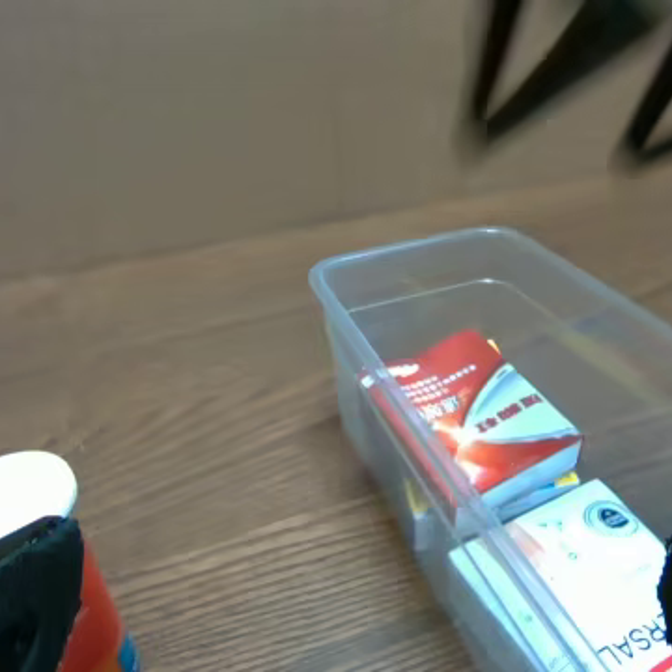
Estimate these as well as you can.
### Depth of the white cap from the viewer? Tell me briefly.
Depth: 0.155 metres.

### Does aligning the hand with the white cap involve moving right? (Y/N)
N.

